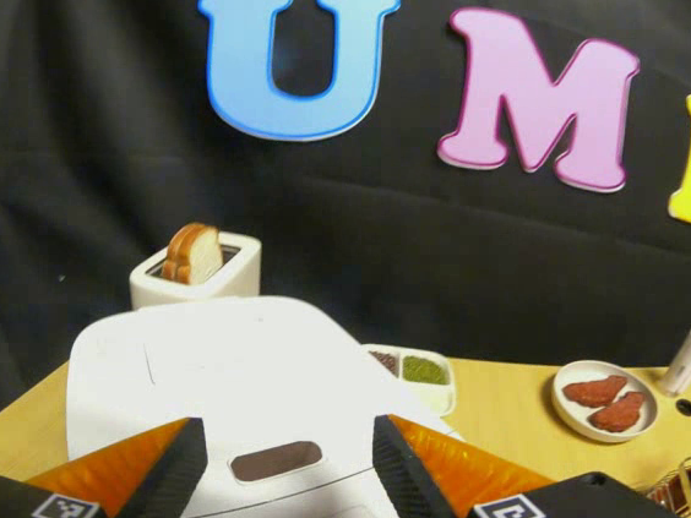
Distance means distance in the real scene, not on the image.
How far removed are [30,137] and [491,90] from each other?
0.847 metres

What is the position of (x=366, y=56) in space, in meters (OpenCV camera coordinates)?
(0.044, -0.345, 0.523)

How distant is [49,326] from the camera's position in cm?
69.6

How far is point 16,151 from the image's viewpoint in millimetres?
549

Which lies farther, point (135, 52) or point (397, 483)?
point (135, 52)

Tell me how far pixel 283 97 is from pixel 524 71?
1.293 ft

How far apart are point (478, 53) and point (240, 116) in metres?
0.397

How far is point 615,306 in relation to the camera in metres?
0.657

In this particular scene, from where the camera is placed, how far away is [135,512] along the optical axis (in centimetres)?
7.0

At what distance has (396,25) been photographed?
0.501 metres

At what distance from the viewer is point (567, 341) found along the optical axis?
688 millimetres

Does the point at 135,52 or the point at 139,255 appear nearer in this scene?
the point at 135,52

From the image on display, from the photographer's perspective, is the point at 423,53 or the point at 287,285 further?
the point at 287,285

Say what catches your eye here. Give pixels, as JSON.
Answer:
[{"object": "white toaster", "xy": [238, 274]}, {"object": "white rice cooker", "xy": [234, 371]}]

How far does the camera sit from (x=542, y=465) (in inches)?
15.40

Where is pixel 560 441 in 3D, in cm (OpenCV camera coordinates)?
(31.4, 28.9, 43.6)

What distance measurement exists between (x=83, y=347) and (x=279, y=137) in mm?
449

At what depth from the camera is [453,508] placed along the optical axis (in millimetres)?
82
